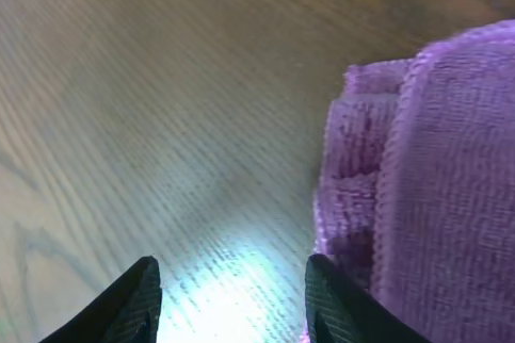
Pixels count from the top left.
Lateral offset, tool tip to the purple cloth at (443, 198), in centimeters? No need to be exact. Don't use digits.

right by seven centimetres

How far should I advance the hand so its fingertips are level with the purple cloth, in centimeters? No need to be exact. Don't use digits.

two centimetres

Looking at the wrist feed, should the fingers be moved up or down to point at the purple cloth?

up

